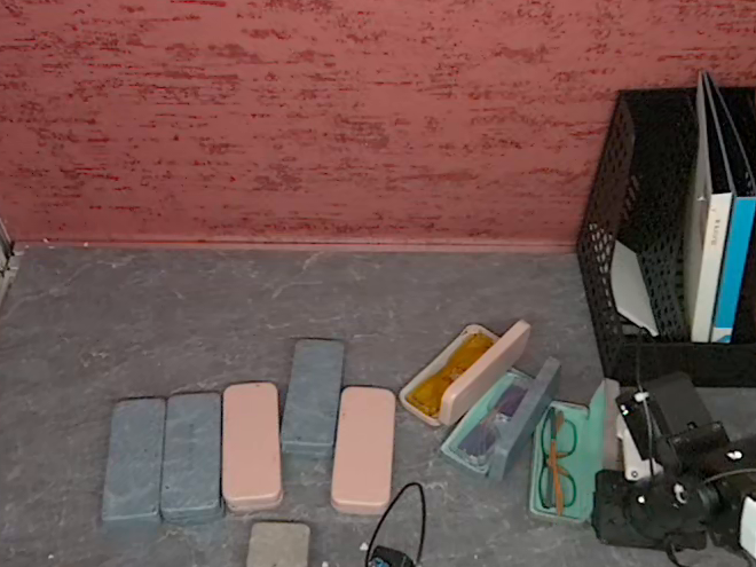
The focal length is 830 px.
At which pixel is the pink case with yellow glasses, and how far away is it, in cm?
(466, 369), 99.3 cm
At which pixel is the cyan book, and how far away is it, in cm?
(735, 290), 96.4 cm
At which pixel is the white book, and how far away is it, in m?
(708, 227), 0.897 m
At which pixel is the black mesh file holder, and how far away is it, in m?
(632, 250), 1.215 m
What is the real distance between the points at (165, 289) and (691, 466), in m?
0.791
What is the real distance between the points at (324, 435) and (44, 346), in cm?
41.5
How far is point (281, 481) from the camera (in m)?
0.972
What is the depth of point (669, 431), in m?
0.673
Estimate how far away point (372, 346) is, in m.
1.120
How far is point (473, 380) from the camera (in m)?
0.984
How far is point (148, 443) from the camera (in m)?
0.983
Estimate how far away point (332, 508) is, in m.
0.957
